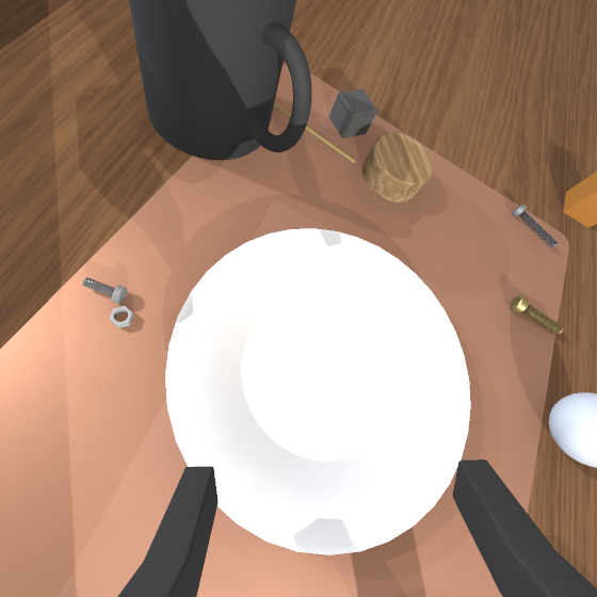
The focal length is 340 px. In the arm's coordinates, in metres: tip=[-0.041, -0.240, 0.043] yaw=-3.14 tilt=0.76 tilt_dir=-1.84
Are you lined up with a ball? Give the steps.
Ball: at (576, 426)
Going straight down, the gripper lands at: (290, 466)
Error right in the image ≈ 0.164 m
Error up in the image ≈ 0.016 m
Image right, in the arm's axes = (cos(yaw), sin(yaw)) = (cos(-3.14), sin(-3.14)) = (-1.000, -0.002)
Image up, in the arm's axes = (-sin(yaw), cos(yaw)) = (0.002, -1.000)
Move = error right · image right + error up · image up = 0.164 · (-1.000, -0.002) + 0.016 · (0.002, -1.000) = (-0.164, -0.016) m
New position = tip + move = (-0.041, -0.240) + (-0.164, -0.016) = (-0.205, -0.256) m
Length of the move = √((-0.164)² + (-0.016)²) = 0.165 m
Lined up (within 0.02 m)? 0.165 ≥ 0.02, so no
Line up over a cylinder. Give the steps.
Cylinder: at (397, 167)
Going straight down, the gripper lands at: (290, 466)
Error right in the image ≈ 0.077 m
Error up in the image ≈ 0.191 m
Image right, in the arm's axes = (cos(yaw), sin(yaw)) = (cos(-3.14), sin(-3.14)) = (-1.000, -0.002)
Image up, in the arm's axes = (-sin(yaw), cos(yaw)) = (0.002, -1.000)
Move = error right · image right + error up · image up = 0.077 · (-1.000, -0.002) + 0.191 · (0.002, -1.000) = (-0.077, -0.191) m
New position = tip + move = (-0.041, -0.240) + (-0.077, -0.191) = (-0.118, -0.431) m
Length of the move = √((-0.077)² + (-0.191)²) = 0.206 m
Already lined up (within 0.02 m)? 0.206 ≥ 0.02, so no
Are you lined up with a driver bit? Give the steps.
Driver bit: at (318, 135)
Going straight down, the gripper lands at: (290, 466)
Error right in the image ≈ 0.025 m
Error up in the image ≈ 0.229 m
Image right, in the arm's axes = (cos(yaw), sin(yaw)) = (cos(-3.14), sin(-3.14)) = (-1.000, -0.002)
Image up, in the arm's axes = (-sin(yaw), cos(yaw)) = (0.002, -1.000)
Move = error right · image right + error up · image up = 0.025 · (-1.000, -0.002) + 0.229 · (0.002, -1.000) = (-0.025, -0.229) m
New position = tip + move = (-0.041, -0.240) + (-0.025, -0.229) = (-0.066, -0.469) m
Length of the move = √((-0.025)² + (-0.229)²) = 0.230 m
Lined up (within 0.02 m)? 0.230 ≥ 0.02, so no
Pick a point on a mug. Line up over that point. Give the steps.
Mug: at (220, 74)
Going straight down, the gripper lands at: (290, 466)
Error right in the image ≈ -0.049 m
Error up in the image ≈ 0.191 m
Image right, in the arm's axes = (cos(yaw), sin(yaw)) = (cos(-3.14), sin(-3.14)) = (-1.000, -0.002)
Image up, in the arm's axes = (-sin(yaw), cos(yaw)) = (0.002, -1.000)
Move = error right · image right + error up · image up = -0.049 · (-1.000, -0.002) + 0.191 · (0.002, -1.000) = (0.049, -0.191) m
New position = tip + move = (-0.041, -0.240) + (0.049, -0.191) = (0.008, -0.431) m
Length of the move = √(0.049² + (-0.191)²) = 0.197 m
Already lined up (within 0.02 m)? 0.197 ≥ 0.02, so no
